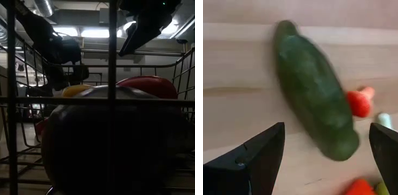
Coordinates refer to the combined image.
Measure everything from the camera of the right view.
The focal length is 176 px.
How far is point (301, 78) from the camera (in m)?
0.116
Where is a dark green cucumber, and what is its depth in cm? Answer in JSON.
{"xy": [315, 92], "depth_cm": 12.0}
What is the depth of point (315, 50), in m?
0.118
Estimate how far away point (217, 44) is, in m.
0.106
